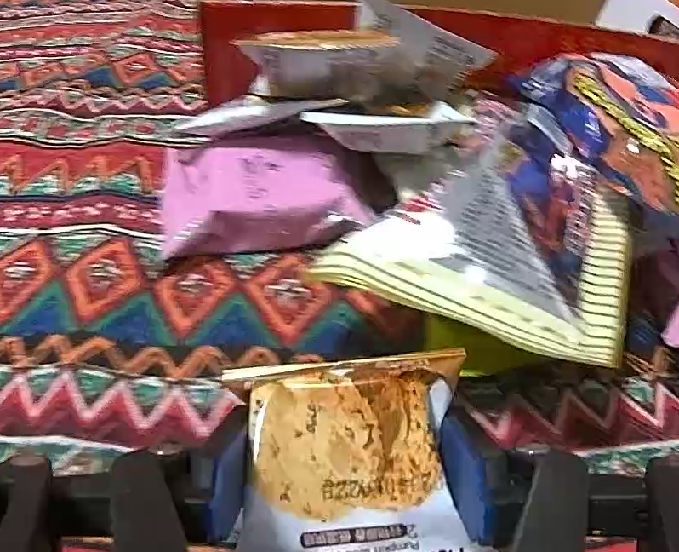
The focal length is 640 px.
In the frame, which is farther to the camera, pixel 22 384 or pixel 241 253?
pixel 241 253

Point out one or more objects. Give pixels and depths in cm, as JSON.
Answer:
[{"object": "small cracker packet", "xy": [354, 464], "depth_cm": 12.8}]

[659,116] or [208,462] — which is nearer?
[208,462]

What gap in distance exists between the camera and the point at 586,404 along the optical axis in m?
0.19

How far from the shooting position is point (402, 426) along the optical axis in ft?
0.44

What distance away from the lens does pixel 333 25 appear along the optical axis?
28.1 centimetres

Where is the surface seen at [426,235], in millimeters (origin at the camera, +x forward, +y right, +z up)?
(185, 25, 12)

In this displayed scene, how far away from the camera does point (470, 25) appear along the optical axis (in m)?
0.28

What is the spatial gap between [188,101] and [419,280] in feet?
0.71

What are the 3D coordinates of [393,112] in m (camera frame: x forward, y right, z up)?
(0.257, 0.022, 0.067)

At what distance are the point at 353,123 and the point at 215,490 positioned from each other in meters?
0.16

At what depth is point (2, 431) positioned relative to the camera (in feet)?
0.56

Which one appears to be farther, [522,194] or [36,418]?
[522,194]

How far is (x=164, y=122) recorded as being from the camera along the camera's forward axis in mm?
320

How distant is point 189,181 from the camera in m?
0.26

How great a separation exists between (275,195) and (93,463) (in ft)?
0.39

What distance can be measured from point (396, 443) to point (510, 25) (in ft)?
0.75

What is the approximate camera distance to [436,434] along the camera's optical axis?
132 mm
